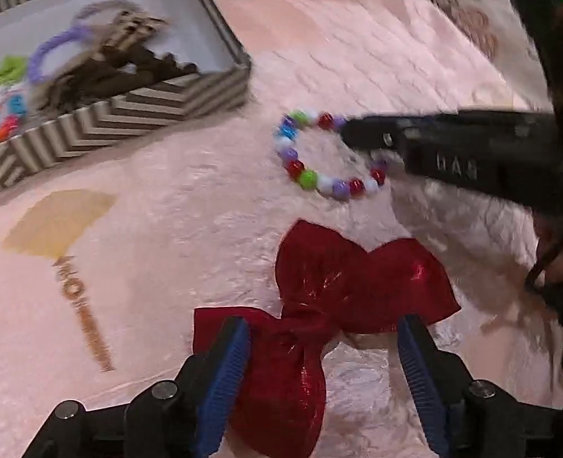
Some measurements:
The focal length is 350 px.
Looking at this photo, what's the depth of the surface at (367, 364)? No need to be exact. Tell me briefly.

About 138 mm.

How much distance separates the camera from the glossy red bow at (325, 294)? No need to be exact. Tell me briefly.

140 mm, roughly.

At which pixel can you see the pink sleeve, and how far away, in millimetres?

This image doesn't seem to have a pink sleeve in it.

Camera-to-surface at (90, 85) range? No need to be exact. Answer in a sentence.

It's roughly 174 mm from the lens.

